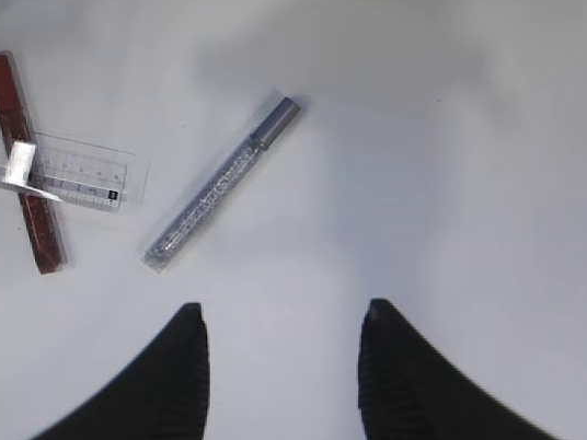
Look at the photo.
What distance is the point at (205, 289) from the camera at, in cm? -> 32.9 centimetres
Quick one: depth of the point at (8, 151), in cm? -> 31.6 centimetres
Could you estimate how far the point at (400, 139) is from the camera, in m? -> 0.319 metres
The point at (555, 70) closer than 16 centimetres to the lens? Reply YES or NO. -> NO
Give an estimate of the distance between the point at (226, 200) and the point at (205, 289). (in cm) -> 5.6 centimetres
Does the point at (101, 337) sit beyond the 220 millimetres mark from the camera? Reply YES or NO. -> YES
